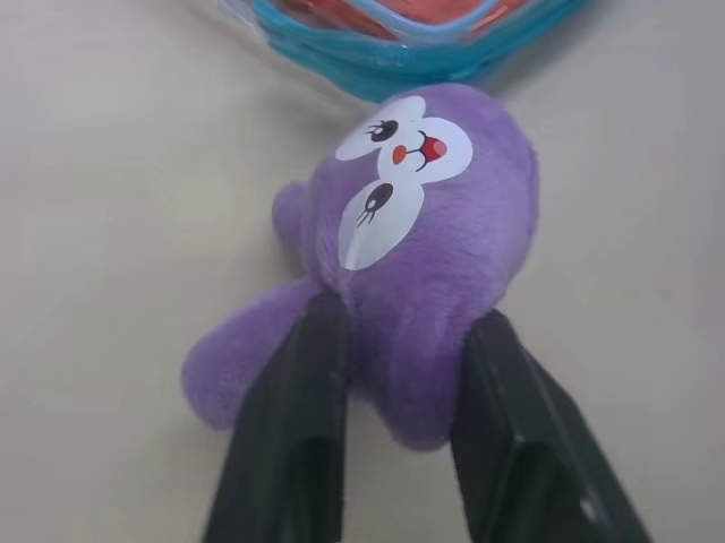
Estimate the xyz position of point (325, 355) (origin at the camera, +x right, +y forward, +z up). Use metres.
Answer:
(-0.005, 0.066, -0.012)

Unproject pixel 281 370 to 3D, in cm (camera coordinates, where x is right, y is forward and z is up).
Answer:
(-1.2, 6.6, -1.4)

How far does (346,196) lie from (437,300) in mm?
39

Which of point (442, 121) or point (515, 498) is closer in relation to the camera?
point (515, 498)

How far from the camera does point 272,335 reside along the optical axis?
3.96 inches

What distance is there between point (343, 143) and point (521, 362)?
0.267ft

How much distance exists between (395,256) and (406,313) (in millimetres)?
12

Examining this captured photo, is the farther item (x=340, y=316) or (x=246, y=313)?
(x=246, y=313)

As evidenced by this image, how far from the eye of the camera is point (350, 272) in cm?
8.8

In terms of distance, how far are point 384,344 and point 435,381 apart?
1.1 centimetres

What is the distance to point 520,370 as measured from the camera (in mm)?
66

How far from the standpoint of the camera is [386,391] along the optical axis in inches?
2.98

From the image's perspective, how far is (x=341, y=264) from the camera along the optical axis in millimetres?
91

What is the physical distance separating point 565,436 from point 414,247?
0.128 feet

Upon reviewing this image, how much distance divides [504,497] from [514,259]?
1.69 inches

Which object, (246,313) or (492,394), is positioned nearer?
(492,394)

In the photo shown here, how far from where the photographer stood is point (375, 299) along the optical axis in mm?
82

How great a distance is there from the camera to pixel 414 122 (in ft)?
0.345

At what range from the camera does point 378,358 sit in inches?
3.03

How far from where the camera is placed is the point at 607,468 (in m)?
0.061

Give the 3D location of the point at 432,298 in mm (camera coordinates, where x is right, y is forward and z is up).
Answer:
(12, 77, -4)
